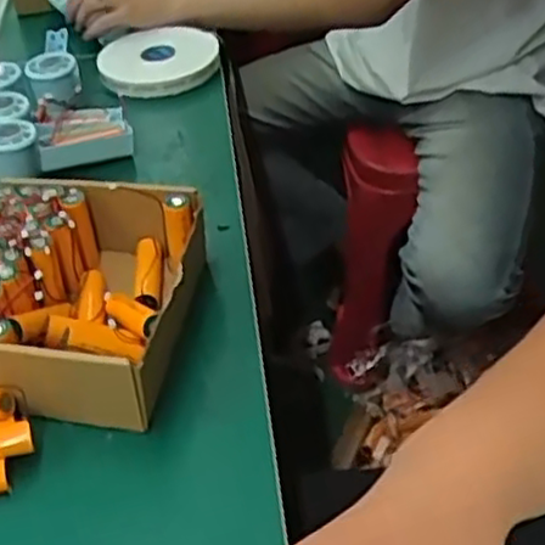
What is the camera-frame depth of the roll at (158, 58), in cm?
100.1
